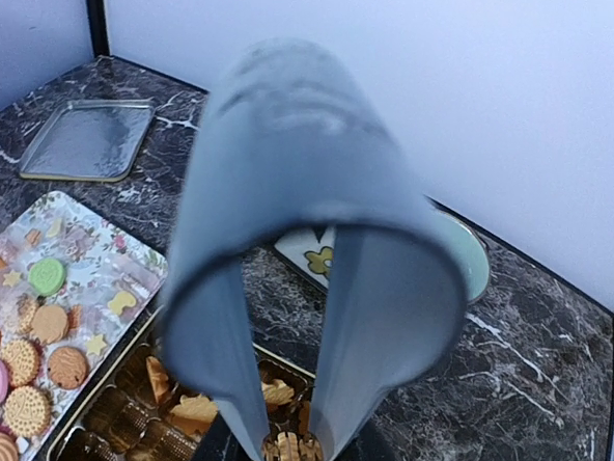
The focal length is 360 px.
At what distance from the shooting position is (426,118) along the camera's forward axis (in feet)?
1.458

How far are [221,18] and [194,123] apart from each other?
180 mm

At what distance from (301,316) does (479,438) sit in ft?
0.751

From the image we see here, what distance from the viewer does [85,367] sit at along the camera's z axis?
260 millimetres

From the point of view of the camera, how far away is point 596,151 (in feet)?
1.112

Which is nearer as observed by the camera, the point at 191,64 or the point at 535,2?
the point at 535,2

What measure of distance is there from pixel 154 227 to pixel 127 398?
7.80 inches

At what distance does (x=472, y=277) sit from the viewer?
1.093ft

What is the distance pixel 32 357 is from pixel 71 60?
0.663 meters

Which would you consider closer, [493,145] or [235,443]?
[235,443]

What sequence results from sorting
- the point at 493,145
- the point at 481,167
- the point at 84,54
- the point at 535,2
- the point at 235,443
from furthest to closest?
the point at 84,54 > the point at 481,167 > the point at 493,145 > the point at 535,2 > the point at 235,443

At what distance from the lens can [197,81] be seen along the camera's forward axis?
1.955 ft

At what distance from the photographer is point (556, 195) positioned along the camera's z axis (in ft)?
1.337

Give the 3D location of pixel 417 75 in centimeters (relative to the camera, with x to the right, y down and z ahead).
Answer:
(14.3, -19.8, 41.2)

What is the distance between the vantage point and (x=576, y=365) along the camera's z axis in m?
0.358

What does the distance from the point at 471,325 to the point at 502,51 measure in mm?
321

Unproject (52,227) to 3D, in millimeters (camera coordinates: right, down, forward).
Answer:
(-295, -3, 339)

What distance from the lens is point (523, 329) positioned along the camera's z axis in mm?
381

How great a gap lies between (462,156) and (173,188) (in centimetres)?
38.5

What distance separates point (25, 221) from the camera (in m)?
0.335

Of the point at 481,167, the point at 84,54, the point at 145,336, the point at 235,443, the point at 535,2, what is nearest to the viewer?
the point at 235,443

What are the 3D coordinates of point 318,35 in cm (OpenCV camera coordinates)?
(1.9, -26.7, 43.9)

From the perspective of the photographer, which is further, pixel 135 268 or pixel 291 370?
pixel 135 268
